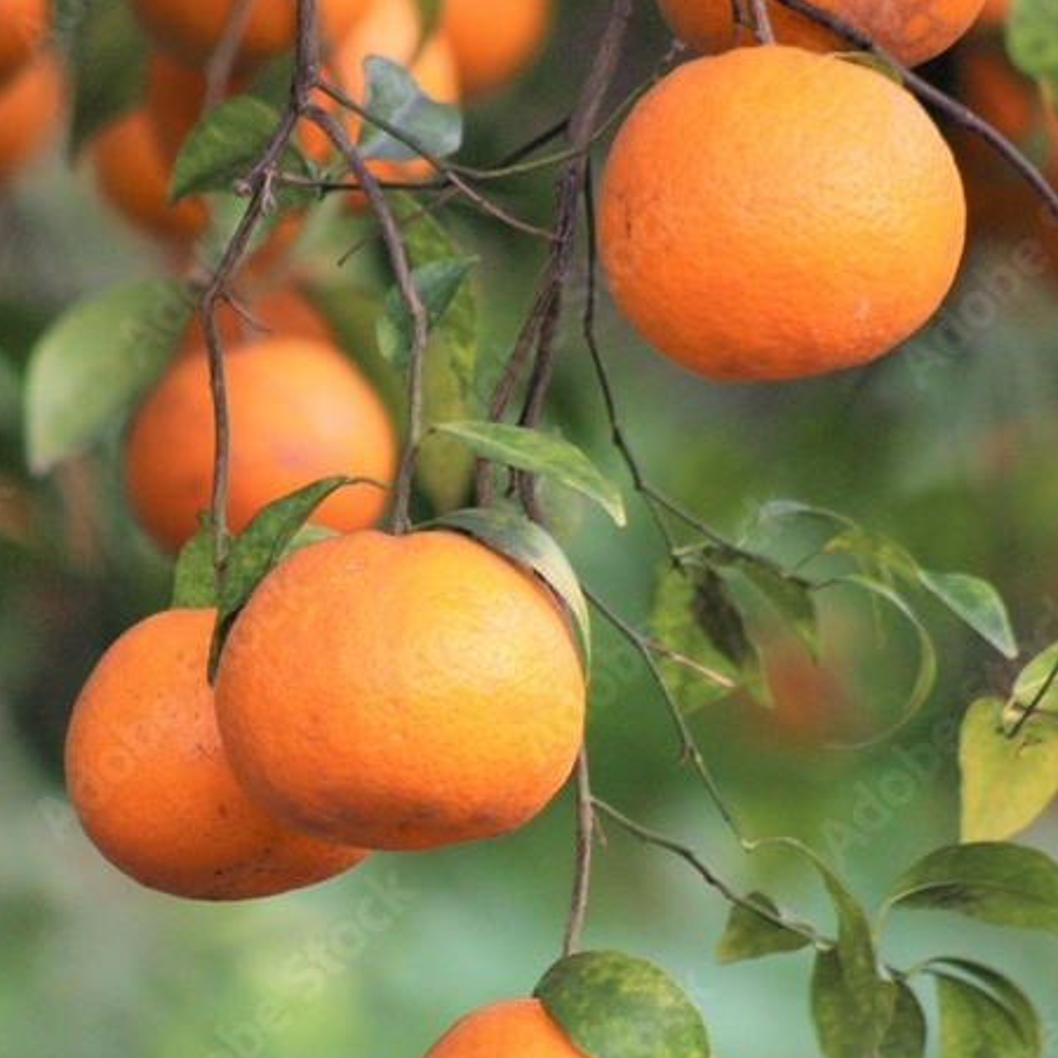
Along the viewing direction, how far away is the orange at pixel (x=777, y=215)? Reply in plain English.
70 centimetres or so.

